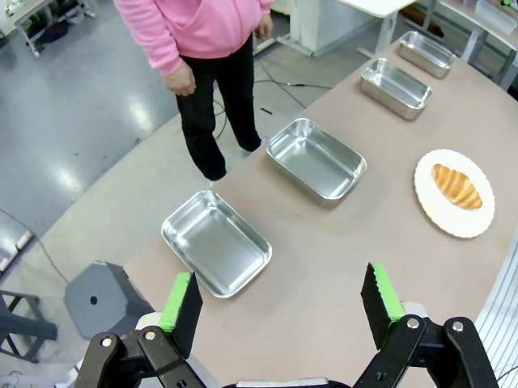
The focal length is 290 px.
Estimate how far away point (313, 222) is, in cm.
55.9
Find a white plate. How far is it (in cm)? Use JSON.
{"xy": [457, 221], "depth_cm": 52.1}
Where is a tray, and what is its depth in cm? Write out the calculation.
Location: (320, 165)
Opposite edges: (283, 130), (350, 188)
Apparent size = sqrt((350 - 283)**2 + (188 - 130)**2) = 89 px
Actual size ~ 18.1 cm
Distance from the camera = focal length * actual size / apparent size = 290 * 18.1 / 89 = 59.0 cm
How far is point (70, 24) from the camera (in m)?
3.11
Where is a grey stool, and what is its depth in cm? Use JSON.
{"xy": [103, 302], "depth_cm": 92.8}
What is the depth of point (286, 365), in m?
0.44
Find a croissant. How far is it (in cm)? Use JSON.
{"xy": [454, 183], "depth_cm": 54.3}
